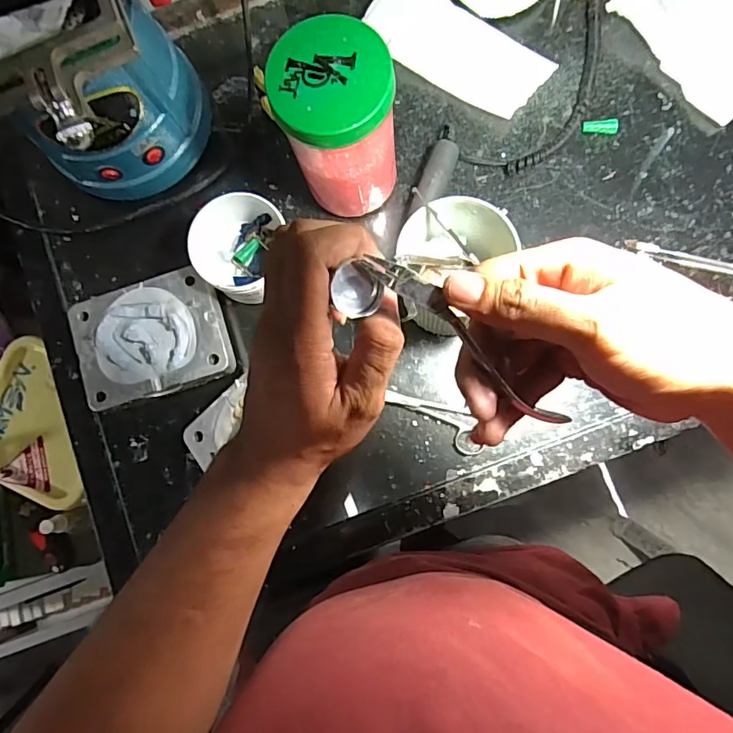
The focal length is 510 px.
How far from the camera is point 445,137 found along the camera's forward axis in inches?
20.23

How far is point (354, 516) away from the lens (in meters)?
0.493

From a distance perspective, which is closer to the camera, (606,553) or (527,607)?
(527,607)

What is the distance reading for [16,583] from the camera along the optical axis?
0.669 m

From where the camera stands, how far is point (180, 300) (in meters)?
0.494

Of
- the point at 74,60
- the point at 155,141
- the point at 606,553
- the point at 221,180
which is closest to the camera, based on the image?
the point at 74,60

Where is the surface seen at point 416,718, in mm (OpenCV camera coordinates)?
(20, 145, 209)

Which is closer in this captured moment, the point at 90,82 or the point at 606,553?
the point at 90,82

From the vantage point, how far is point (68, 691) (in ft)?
0.858

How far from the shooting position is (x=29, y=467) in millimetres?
609

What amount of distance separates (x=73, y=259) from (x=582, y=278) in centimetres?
52.8

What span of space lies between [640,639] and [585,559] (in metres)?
0.892

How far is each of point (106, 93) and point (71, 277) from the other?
0.660 feet

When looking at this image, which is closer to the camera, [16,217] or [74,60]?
[74,60]

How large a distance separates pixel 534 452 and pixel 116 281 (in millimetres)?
460

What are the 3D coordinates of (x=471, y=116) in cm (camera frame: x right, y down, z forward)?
(11.0, -26.0, 53.4)

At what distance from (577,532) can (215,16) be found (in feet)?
3.983

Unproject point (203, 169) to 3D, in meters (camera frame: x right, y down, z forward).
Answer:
(-0.175, -0.212, 0.553)

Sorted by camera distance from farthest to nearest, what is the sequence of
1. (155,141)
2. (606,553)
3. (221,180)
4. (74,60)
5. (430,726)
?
(606,553) → (221,180) → (155,141) → (74,60) → (430,726)

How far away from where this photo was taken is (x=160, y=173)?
520mm

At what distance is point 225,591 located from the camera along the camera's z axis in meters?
0.266

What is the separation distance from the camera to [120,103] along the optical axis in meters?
0.443

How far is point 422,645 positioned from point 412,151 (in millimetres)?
462
